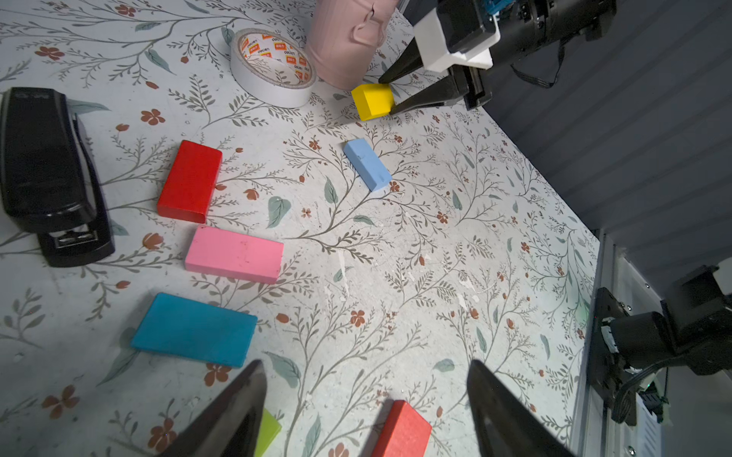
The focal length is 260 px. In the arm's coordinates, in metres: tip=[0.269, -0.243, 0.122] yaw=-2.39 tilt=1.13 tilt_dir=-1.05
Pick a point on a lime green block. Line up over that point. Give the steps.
Lime green block: at (270, 427)
Going straight down, the gripper lands at: (296, 392)
Offset right in the picture ≈ -0.015 m
Offset up in the picture ≈ -0.017 m
Picture right, in the arm's axes = (cos(yaw), sin(yaw)) = (cos(-2.39), sin(-2.39)) = (-0.731, -0.683)
Picture up, in the arm's axes = (-sin(yaw), cos(yaw)) = (0.683, -0.731)
Move = offset right · picture right + offset up · picture up = -0.015 · (-0.731, -0.683) + (-0.017) · (0.683, -0.731) = (-0.001, 0.023) m
Goal = tip + move = (0.269, -0.243) + (-0.001, 0.023) = (0.268, -0.220) m
Distance to move = √((-0.001)² + 0.023²) = 0.023 m
Lined up already (within 0.02 m)? 0.023 ≥ 0.02, so no
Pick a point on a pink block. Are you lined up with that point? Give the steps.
Pink block: at (230, 254)
Going straight down, the gripper lands at: (296, 392)
Offset right in the picture ≈ -0.063 m
Offset up in the picture ≈ 0.076 m
Picture right, in the arm's axes = (cos(yaw), sin(yaw)) = (cos(-2.39), sin(-2.39)) = (-0.731, -0.683)
Picture up, in the arm's axes = (-sin(yaw), cos(yaw)) = (0.683, -0.731)
Move = offset right · picture right + offset up · picture up = -0.063 · (-0.731, -0.683) + 0.076 · (0.683, -0.731) = (0.098, -0.013) m
Goal = tip + move = (0.269, -0.243) + (0.098, -0.013) = (0.367, -0.256) m
Distance to move = √(0.098² + (-0.013)²) = 0.099 m
Lined up (within 0.02 m)? 0.099 ≥ 0.02, so no
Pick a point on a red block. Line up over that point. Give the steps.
Red block: at (184, 200)
Going straight down, the gripper lands at: (296, 392)
Offset right in the picture ≈ -0.102 m
Offset up in the picture ≈ 0.108 m
Picture right, in the arm's axes = (cos(yaw), sin(yaw)) = (cos(-2.39), sin(-2.39)) = (-0.731, -0.683)
Picture up, in the arm's axes = (-sin(yaw), cos(yaw)) = (0.683, -0.731)
Move = offset right · picture right + offset up · picture up = -0.102 · (-0.731, -0.683) + 0.108 · (0.683, -0.731) = (0.148, -0.009) m
Goal = tip + move = (0.269, -0.243) + (0.148, -0.009) = (0.417, -0.252) m
Distance to move = √(0.148² + (-0.009)²) = 0.148 m
Lined up already (within 0.02 m)? 0.148 ≥ 0.02, so no
